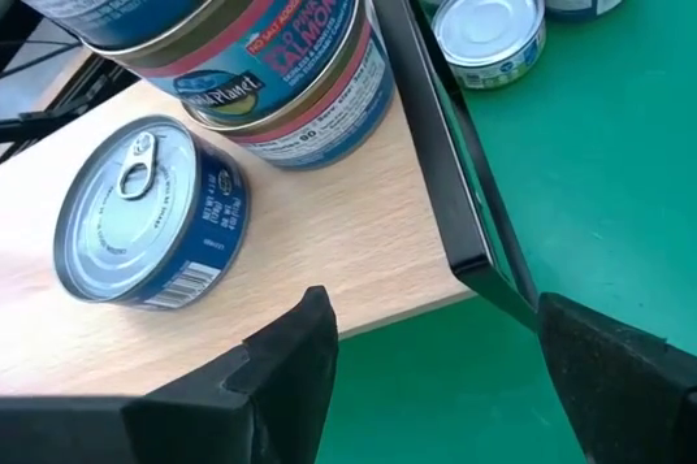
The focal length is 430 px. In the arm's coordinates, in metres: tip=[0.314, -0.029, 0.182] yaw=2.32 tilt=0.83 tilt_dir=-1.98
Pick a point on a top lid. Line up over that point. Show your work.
Top lid: pixel (128, 203)
Going straight down, the gripper lands at: (536, 366)
Gap right in the picture ≈ -0.141 m
Gap up in the picture ≈ 0.058 m
Picture right, in the arm's axes = (cos(yaw), sin(yaw)) = (cos(2.32), sin(2.32)) = (-0.681, 0.732)
Picture up, in the arm's axes = (-sin(yaw), cos(yaw)) = (-0.732, -0.681)
Move = gap right × picture right + gap up × picture up = -0.141 × (-0.681, 0.732) + 0.058 × (-0.732, -0.681) = (0.054, -0.143) m
Target = tip + move = (0.314, -0.029) + (0.054, -0.143) = (0.368, -0.172) m
Distance to move = √(0.054² + (-0.143)²) = 0.153 m
Lined up before the move (within 0.02 m)? 0.153 ≥ 0.02, so no
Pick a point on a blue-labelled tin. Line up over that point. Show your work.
Blue-labelled tin: pixel (113, 24)
Going straight down, the gripper lands at: (536, 366)
Gap right in the picture ≈ -0.062 m
Gap up in the picture ≈ 0.065 m
Picture right, in the arm's axes = (cos(yaw), sin(yaw)) = (cos(2.32), sin(2.32)) = (-0.681, 0.732)
Picture up, in the arm's axes = (-sin(yaw), cos(yaw)) = (-0.732, -0.681)
Move = gap right × picture right + gap up × picture up = -0.062 × (-0.681, 0.732) + 0.065 × (-0.732, -0.681) = (-0.005, -0.090) m
Target = tip + move = (0.314, -0.029) + (-0.005, -0.090) = (0.309, -0.119) m
Distance to move = √((-0.005)² + (-0.090)²) = 0.090 m
Lined up before the move (within 0.02 m)? 0.090 ≥ 0.02, so no
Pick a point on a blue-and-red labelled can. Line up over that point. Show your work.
Blue-and-red labelled can: pixel (304, 138)
Going straight down, the gripper lands at: (536, 366)
Gap right in the picture ≈ -0.053 m
Gap up in the picture ≈ 0.070 m
Picture right, in the arm's axes = (cos(yaw), sin(yaw)) = (cos(2.32), sin(2.32)) = (-0.681, 0.732)
Picture up, in the arm's axes = (-sin(yaw), cos(yaw)) = (-0.732, -0.681)
Move = gap right × picture right + gap up × picture up = -0.053 × (-0.681, 0.732) + 0.070 × (-0.732, -0.681) = (-0.015, -0.086) m
Target = tip + move = (0.314, -0.029) + (-0.015, -0.086) = (0.299, -0.115) m
Distance to move = √((-0.015)² + (-0.086)²) = 0.087 m
Lined up before the move (within 0.02 m)? 0.087 ≥ 0.02, so no
